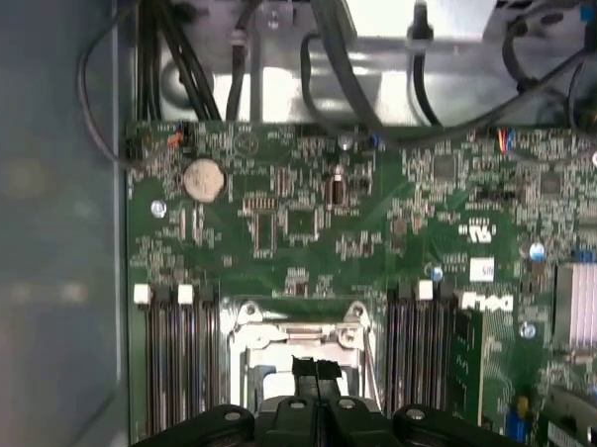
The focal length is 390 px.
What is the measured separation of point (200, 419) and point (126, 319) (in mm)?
117

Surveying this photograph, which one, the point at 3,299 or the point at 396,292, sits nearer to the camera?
the point at 3,299

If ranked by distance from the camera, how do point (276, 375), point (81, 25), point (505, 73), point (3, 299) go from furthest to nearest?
point (505, 73) > point (276, 375) > point (81, 25) > point (3, 299)

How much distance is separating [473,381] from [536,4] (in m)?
0.19

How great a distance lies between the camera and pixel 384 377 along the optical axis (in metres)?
0.21

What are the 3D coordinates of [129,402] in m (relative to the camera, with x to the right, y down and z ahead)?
(-0.091, 0.096, 0.206)

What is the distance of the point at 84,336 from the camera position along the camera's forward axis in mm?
162

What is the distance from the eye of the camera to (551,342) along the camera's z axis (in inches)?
8.50

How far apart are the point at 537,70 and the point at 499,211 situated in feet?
0.28

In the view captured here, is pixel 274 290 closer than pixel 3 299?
No

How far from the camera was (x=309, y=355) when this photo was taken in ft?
0.66

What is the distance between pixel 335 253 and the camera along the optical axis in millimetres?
207

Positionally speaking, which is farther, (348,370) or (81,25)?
(348,370)

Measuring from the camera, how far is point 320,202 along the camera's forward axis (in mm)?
205

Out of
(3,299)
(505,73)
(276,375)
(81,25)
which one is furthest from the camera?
(505,73)

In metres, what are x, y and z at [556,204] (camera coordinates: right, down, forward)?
(0.140, -0.010, 0.212)

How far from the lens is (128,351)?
0.665ft

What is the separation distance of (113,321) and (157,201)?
0.210ft

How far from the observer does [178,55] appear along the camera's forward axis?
0.672ft

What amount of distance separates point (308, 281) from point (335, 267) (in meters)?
0.02

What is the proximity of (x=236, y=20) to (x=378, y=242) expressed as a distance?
0.469 ft

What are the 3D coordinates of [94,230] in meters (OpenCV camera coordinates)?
(-0.090, 0.003, 0.171)

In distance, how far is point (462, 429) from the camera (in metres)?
0.10
